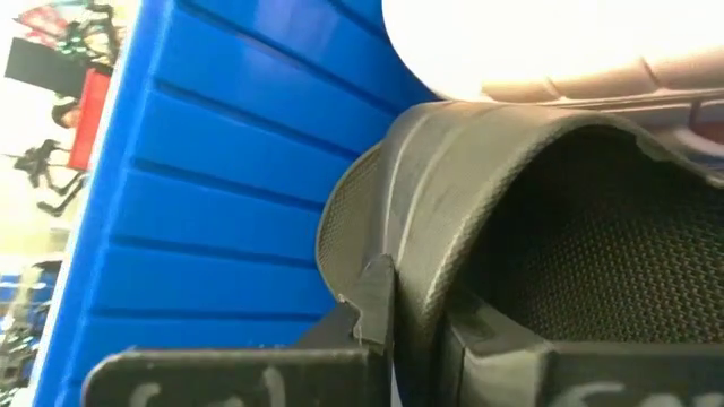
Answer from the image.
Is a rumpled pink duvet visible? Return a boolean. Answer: false
